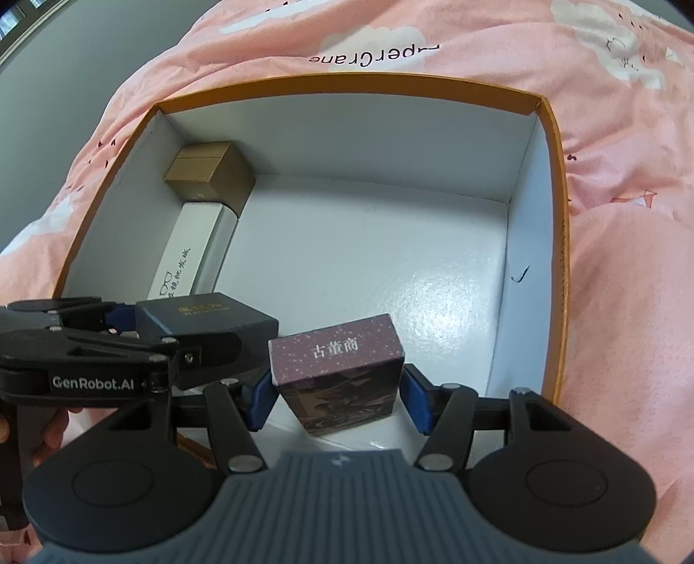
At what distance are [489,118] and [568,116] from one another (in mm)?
166

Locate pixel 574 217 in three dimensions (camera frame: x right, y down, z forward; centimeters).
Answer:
(17.3, -5.7, 19.5)

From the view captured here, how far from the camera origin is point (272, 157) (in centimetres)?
25.8

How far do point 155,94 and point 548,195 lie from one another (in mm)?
470

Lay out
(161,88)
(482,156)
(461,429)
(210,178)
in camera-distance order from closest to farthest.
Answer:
(461,429) → (482,156) → (210,178) → (161,88)

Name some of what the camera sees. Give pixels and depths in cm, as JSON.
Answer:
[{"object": "maroon speckled rectangular carton", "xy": [335, 369], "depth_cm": 11.7}]

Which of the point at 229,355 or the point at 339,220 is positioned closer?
the point at 229,355

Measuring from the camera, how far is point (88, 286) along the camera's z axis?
190mm

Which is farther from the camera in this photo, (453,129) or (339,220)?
(339,220)

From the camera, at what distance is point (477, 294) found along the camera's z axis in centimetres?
21.9

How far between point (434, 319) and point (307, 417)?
0.386 ft

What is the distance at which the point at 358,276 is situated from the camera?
0.794 ft

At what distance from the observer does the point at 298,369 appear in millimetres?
118

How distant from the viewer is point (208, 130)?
23.3cm

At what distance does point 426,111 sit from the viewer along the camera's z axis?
0.557 feet

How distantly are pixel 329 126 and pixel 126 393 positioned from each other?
0.662ft

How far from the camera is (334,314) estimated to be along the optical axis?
23.7 centimetres

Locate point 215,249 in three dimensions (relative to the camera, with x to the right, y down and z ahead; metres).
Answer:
(-0.109, -0.036, 0.258)
